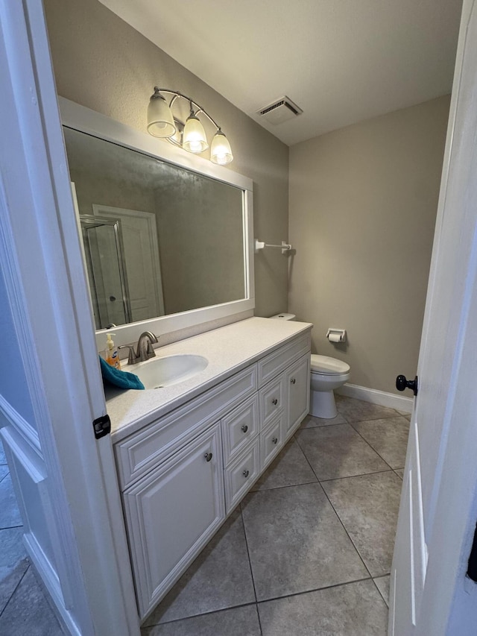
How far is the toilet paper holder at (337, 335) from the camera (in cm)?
246.5
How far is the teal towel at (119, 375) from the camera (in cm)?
98.1
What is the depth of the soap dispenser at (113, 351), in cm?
115.7
